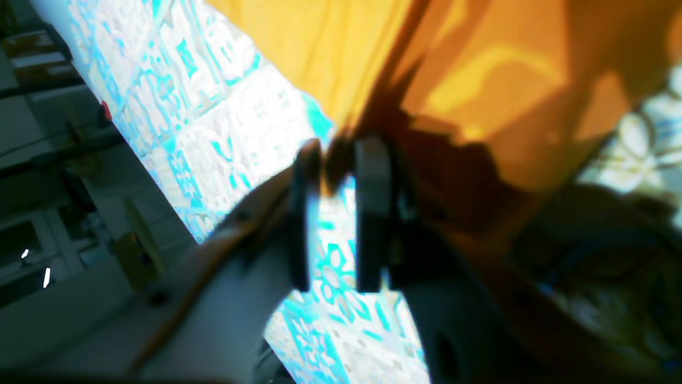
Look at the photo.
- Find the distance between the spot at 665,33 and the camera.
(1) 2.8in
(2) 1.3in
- (1) 2.8in
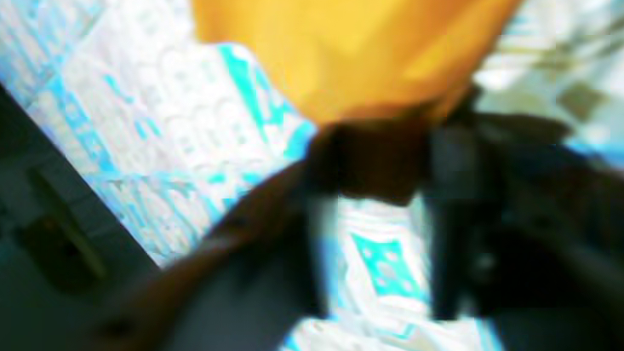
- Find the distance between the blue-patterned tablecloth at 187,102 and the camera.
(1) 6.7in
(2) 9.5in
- (2) 9.5in
